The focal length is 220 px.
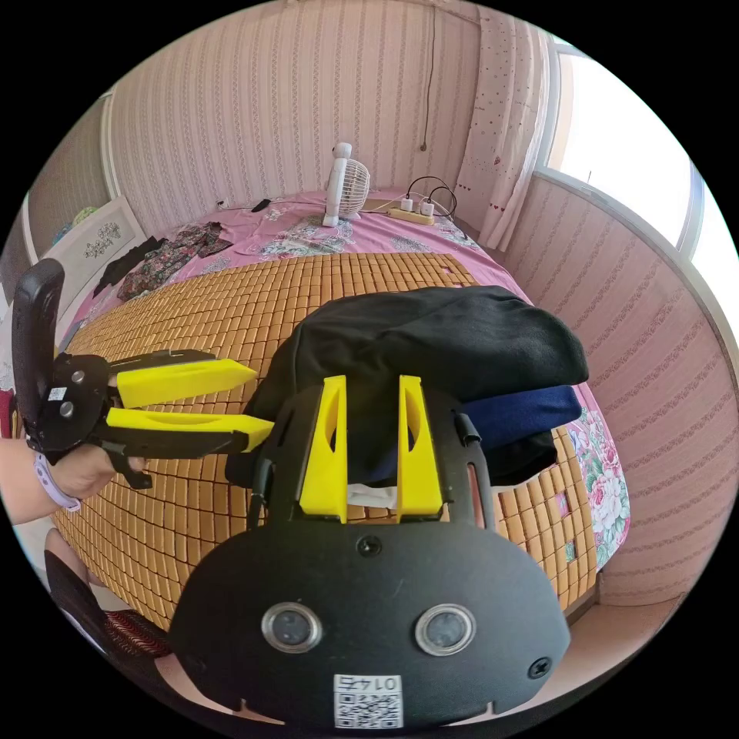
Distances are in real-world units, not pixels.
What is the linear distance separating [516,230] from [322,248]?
107.4 centimetres

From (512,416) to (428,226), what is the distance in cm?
79.5

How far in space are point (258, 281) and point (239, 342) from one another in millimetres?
197

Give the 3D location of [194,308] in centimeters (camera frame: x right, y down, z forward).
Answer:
(-40.9, -15.8, 38.6)

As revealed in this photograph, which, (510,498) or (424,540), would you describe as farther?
(510,498)

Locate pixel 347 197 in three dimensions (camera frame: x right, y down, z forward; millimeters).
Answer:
(-76, -578, 554)

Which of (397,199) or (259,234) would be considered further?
(397,199)

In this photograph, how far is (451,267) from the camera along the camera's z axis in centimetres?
49.3

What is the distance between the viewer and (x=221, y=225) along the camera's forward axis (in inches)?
28.32

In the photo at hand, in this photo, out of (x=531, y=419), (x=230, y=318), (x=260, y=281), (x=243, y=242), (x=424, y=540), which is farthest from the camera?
(x=243, y=242)

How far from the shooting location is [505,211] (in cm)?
76.5

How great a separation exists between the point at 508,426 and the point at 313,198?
4.245ft

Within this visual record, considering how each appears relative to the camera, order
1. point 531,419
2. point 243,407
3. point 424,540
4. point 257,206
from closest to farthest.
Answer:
point 424,540 < point 531,419 < point 243,407 < point 257,206

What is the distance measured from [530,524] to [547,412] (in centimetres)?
18.5

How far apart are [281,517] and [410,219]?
35.91 inches

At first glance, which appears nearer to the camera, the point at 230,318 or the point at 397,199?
the point at 230,318

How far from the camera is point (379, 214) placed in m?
0.718

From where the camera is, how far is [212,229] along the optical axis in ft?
2.245

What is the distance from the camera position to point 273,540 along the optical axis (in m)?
0.043

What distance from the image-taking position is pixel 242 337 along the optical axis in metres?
0.338

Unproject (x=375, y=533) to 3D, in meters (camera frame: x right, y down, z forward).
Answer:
(0.001, 0.040, 0.046)

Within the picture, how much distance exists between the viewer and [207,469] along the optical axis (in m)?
0.213

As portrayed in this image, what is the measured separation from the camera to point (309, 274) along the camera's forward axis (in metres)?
0.445
